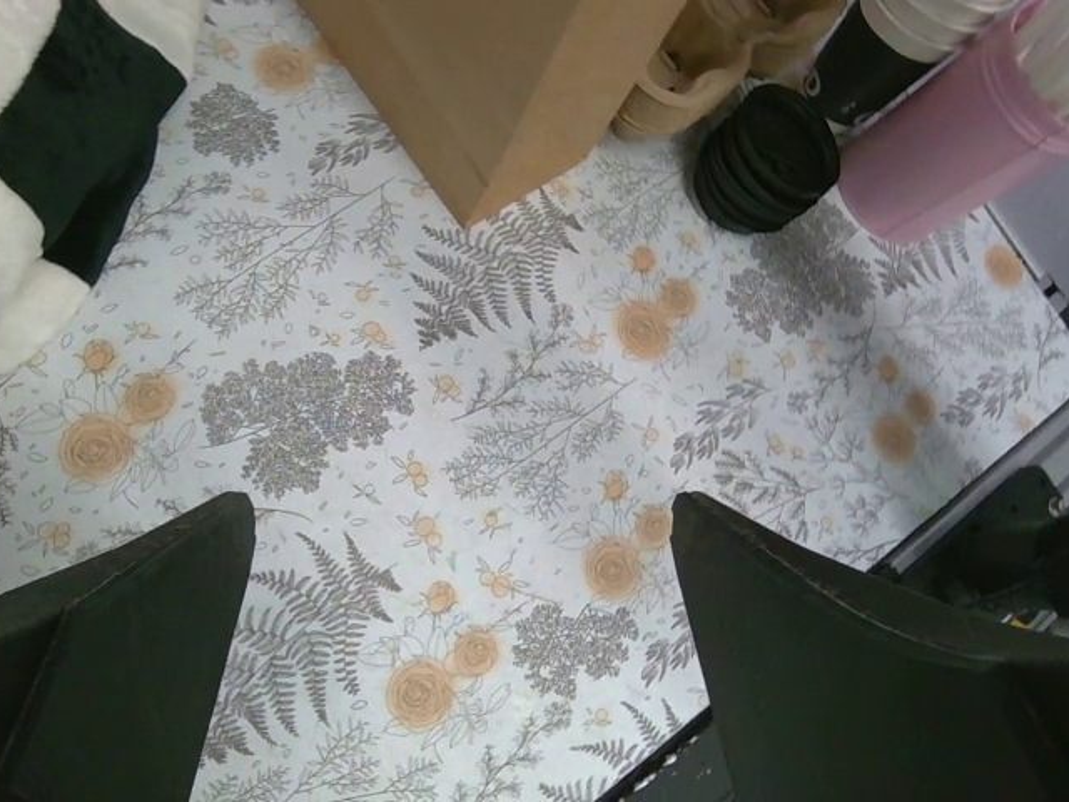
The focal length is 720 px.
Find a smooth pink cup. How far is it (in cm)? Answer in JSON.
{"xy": [971, 134], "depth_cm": 49.3}
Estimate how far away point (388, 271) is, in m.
0.484
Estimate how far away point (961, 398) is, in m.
0.580
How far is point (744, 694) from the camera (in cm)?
11.0
